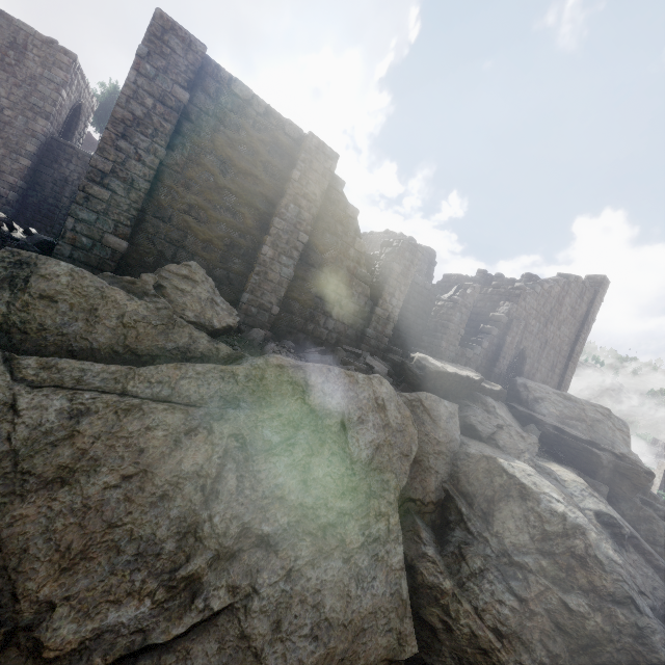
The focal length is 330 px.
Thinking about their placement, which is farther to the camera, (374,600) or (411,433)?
(411,433)

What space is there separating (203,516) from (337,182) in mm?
10902

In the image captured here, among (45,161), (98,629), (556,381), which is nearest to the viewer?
(98,629)

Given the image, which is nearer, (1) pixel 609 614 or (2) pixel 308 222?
(1) pixel 609 614

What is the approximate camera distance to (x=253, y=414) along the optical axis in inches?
273

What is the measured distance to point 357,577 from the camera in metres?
6.62

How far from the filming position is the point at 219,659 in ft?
17.4

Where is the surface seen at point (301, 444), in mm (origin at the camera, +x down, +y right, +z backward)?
(2376, -652, -7074)

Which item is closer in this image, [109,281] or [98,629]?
[98,629]

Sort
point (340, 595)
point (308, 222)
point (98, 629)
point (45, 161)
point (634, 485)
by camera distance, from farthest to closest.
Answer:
point (45, 161) → point (634, 485) → point (308, 222) → point (340, 595) → point (98, 629)

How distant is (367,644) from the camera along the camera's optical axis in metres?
6.35

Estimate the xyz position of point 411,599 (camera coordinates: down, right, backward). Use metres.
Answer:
(5.96, 1.78, -7.44)

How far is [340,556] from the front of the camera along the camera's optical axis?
662cm

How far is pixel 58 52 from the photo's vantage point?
18750mm

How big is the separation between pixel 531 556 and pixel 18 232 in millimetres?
16186

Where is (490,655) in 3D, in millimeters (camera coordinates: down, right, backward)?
(6565, 3224, -6766)

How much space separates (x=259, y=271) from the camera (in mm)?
10805

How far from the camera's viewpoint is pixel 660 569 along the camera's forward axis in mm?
10547

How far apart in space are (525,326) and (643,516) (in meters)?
10.7

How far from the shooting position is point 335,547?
21.8 feet

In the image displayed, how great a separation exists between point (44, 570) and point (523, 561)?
30.5 ft

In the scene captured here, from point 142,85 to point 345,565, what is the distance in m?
12.1

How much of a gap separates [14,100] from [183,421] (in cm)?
2388
